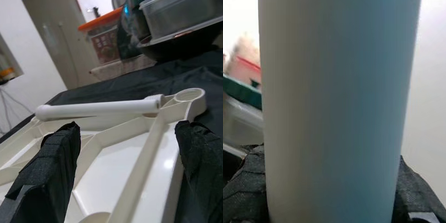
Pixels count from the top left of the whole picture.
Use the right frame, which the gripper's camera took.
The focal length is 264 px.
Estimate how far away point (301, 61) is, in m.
0.05
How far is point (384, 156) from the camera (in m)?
0.06
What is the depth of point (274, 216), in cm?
6.3
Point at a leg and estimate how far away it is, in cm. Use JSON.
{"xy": [336, 98], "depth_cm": 5.3}
